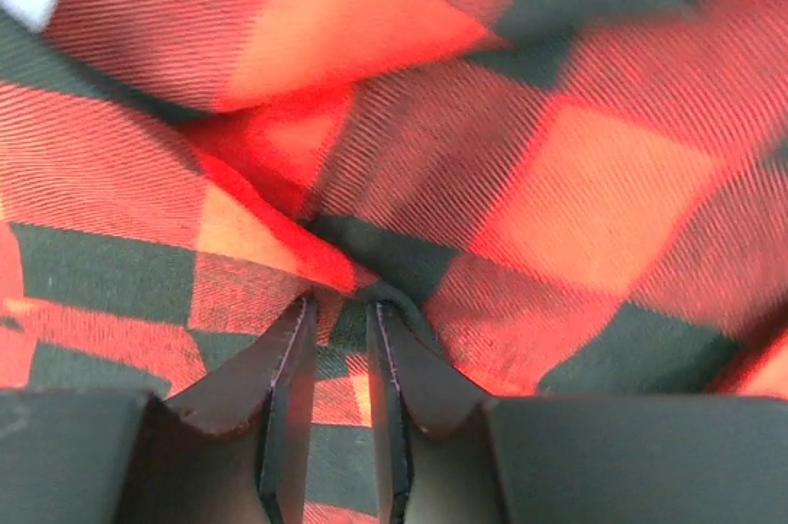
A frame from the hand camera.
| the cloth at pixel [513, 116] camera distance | 0.120 m |
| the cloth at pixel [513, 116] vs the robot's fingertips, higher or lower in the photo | higher |
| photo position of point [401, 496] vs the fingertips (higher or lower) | lower |
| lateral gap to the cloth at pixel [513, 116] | right: 0.037 m |
